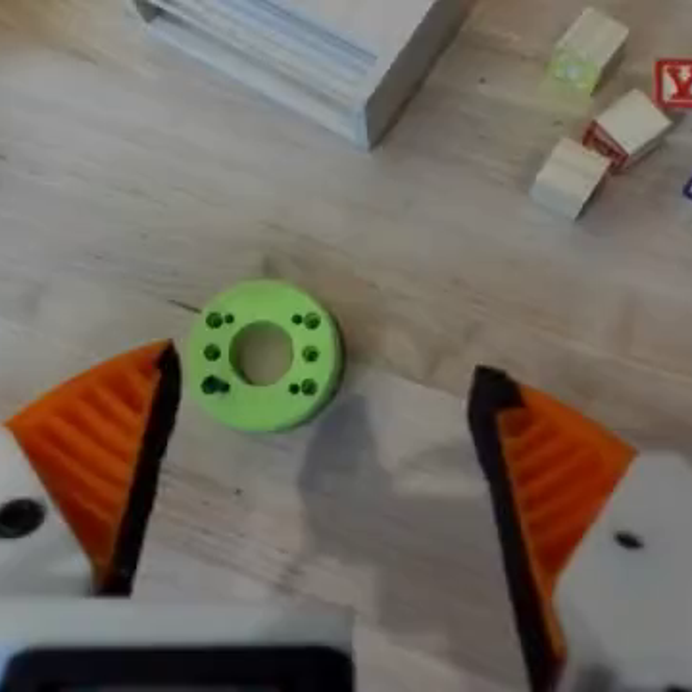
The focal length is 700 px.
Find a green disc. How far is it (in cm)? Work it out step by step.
Location: (260, 306)
Opposite edges: (265, 281), (265, 431)
Apparent size = 431 - 281 = 150 px
Actual size ≈ 8.6 cm
Depth = focal length · actual size / apparent size = 700 · 8.6 / 150 = 40.1 cm
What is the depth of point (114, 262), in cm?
44.3
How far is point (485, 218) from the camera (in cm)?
41.7
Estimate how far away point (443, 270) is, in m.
0.414
